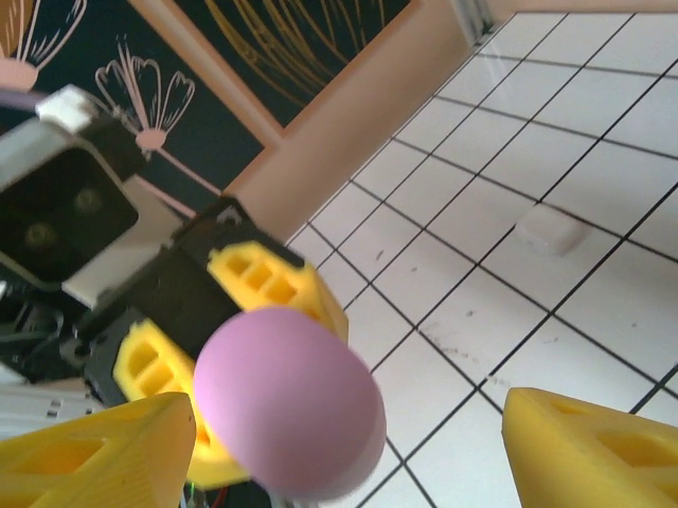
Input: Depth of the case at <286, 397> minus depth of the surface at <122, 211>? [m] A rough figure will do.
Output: -0.05m.
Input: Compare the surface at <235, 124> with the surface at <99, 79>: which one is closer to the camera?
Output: The surface at <99, 79>.
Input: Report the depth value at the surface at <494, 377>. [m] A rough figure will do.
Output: 0.39m.
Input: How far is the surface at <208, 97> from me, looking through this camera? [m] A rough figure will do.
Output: 0.62m.
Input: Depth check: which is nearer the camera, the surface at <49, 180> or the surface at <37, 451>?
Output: The surface at <37, 451>.
